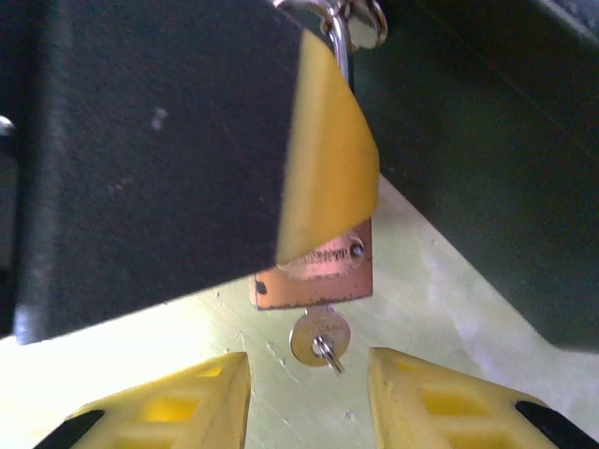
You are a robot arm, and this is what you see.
Query: Please tell me the depth of point (459, 30) as seen from the camera.
1: 45.0 cm
2: 24.4 cm
3: 13.3 cm
4: 7.2 cm
Result: 4
Query: depth of the key at (320, 338)
1: 19.0 cm
2: 10.2 cm
3: 5.5 cm
Result: 2
Query: How far apart are the key at (320, 338) and point (21, 430) in real space, point to point?
1: 4.3 cm
2: 9.8 cm
3: 14.7 cm
4: 6.5 cm
Result: 2
Query: Depth-wise, which is further back, point (21, 430) or the padlock at (314, 275)?
1: point (21, 430)
2: the padlock at (314, 275)
Result: 1
Query: What's the camera's distance to point (504, 264)?
1: 11.4 cm
2: 17.2 cm
3: 26.2 cm
4: 39.8 cm
Result: 1
Query: Of the two, point (155, 217) and point (382, 103), which is closest to the camera?
1: point (155, 217)
2: point (382, 103)
Result: 1
